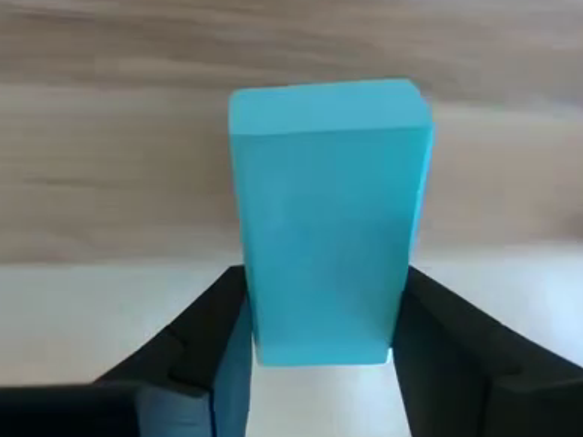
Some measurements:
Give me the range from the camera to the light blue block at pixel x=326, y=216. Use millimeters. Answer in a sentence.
The distance from the camera to the light blue block at pixel x=326, y=216 is 75 mm.
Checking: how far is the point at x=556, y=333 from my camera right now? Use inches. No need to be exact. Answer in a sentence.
The point at x=556, y=333 has a depth from the camera of 7 in.
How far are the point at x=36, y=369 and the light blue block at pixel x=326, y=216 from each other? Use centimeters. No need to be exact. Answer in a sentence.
The straight-line distance between the point at x=36, y=369 and the light blue block at pixel x=326, y=216 is 11 cm.
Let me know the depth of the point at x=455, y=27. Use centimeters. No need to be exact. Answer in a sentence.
From the viewpoint of this photo, the point at x=455, y=27 is 11 cm away.
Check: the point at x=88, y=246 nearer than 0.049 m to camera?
Nope.
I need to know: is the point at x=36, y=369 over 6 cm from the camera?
Yep.
